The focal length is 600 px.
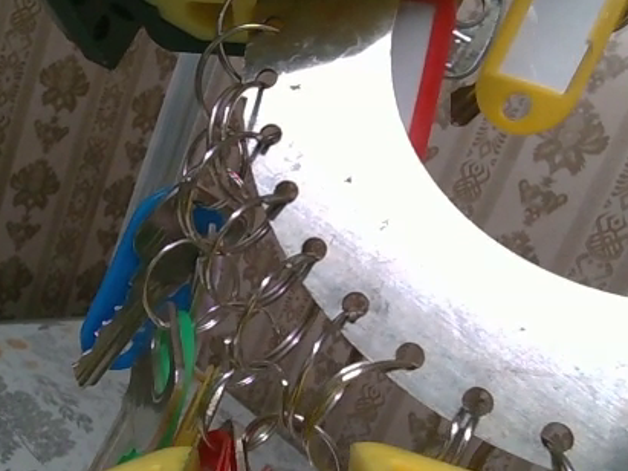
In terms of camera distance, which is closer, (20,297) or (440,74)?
(440,74)

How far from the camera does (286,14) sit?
0.369ft

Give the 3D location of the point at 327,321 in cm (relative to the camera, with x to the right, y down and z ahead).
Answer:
(0.2, 1.4, 9.9)

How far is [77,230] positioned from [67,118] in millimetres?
164

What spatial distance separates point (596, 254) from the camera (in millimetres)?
571

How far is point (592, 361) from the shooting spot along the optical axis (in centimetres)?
8.9

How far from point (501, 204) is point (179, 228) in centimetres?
55.6

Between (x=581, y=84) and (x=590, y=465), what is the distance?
0.08 meters

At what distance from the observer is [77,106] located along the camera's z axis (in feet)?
2.45

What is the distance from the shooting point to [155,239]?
0.369 ft

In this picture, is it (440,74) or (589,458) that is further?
(440,74)

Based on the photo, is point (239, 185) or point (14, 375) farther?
point (14, 375)

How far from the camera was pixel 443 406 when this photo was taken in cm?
9.1

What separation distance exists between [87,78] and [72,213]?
0.609 ft

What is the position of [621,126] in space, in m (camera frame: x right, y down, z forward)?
(0.280, -0.100, 0.567)

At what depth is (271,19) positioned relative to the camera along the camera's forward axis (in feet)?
0.37

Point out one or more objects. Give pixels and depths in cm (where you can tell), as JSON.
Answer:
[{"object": "blue tag", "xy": [119, 283]}, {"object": "yellow tag", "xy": [563, 8], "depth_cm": 12.7}]

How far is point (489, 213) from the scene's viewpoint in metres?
0.63
